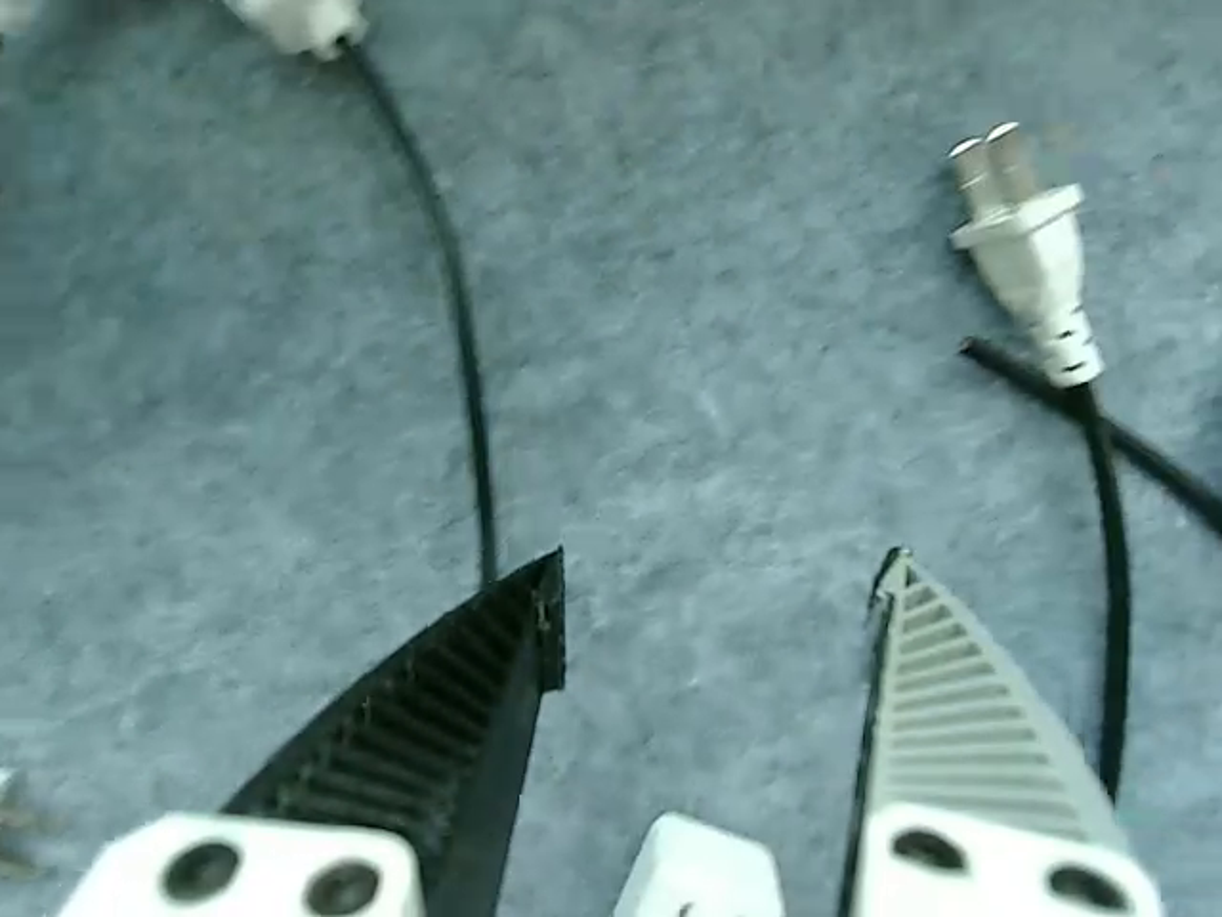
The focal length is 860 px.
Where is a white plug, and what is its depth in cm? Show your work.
Pixel: (1020, 234)
Opposite edges: (1005, 125), (1031, 337)
Size in the image = sqrt((1031 - 1005)^2 + (337 - 125)^2) = 214 px
Actual size ≈ 4.4 cm
Distance from the camera = focal length * actual size / size in the image = 860 * 4.4 / 214 = 17.7 cm
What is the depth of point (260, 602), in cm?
19.0
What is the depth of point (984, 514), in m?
0.192
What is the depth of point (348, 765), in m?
0.087
